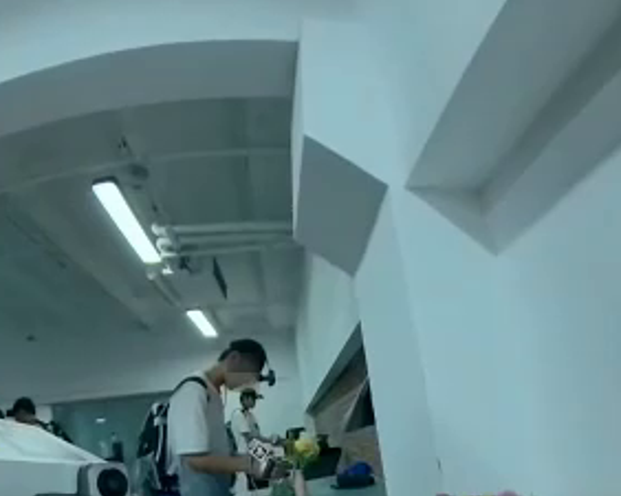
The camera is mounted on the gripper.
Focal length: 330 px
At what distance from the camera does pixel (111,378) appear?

Estimated at 201.8in.

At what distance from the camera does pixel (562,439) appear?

Estimated at 13.7in.

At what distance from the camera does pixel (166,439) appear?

Estimated at 51.6in.

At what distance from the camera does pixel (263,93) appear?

Estimated at 48.0in.

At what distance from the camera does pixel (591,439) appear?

Estimated at 11.7in.

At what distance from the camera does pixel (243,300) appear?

Estimated at 187.5in.

